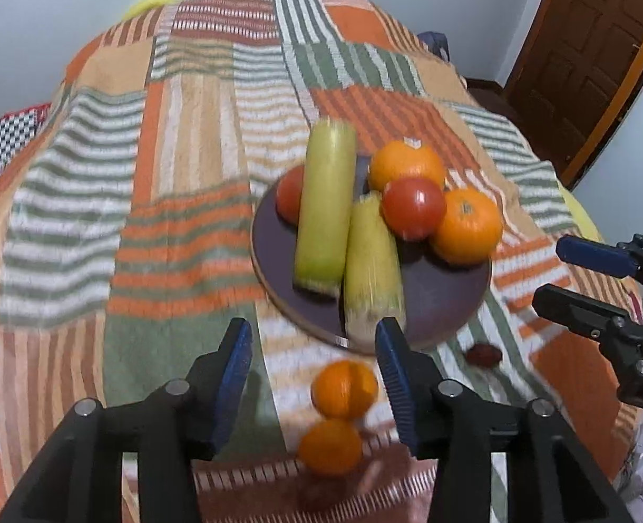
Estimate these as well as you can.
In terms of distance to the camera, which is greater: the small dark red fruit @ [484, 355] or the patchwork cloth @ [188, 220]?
the patchwork cloth
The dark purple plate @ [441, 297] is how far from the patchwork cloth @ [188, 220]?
0.208 meters
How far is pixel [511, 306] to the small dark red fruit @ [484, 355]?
0.064 meters
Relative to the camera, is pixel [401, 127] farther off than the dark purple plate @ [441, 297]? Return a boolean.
true
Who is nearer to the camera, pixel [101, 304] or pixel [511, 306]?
pixel [101, 304]
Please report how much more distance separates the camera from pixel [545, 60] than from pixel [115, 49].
1.030 meters
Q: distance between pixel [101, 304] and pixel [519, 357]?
0.310 meters
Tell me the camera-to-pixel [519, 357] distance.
0.211 meters
